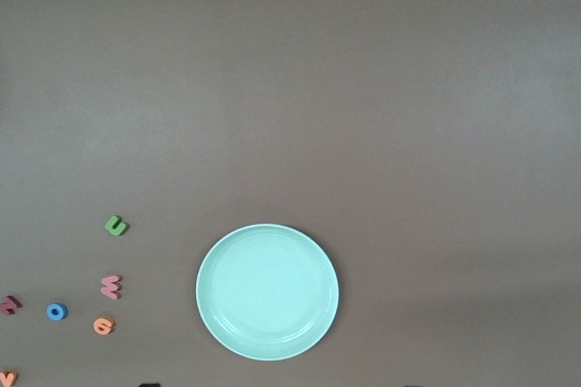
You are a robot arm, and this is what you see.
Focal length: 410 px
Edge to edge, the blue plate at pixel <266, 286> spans 19.9 cm.
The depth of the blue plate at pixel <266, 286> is 59.1 cm.
